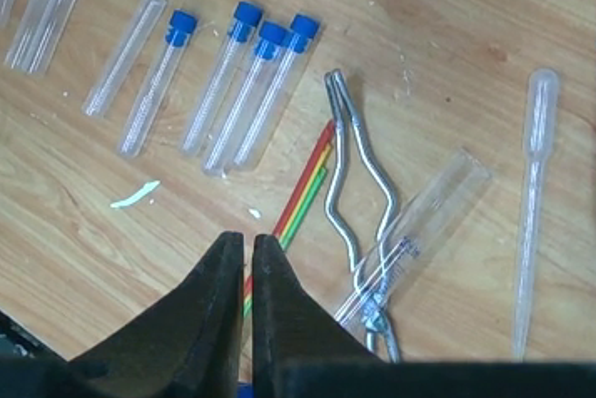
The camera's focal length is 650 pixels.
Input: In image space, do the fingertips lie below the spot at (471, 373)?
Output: no
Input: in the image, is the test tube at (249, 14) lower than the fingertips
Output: no
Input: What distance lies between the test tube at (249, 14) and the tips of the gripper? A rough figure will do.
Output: 20 centimeters
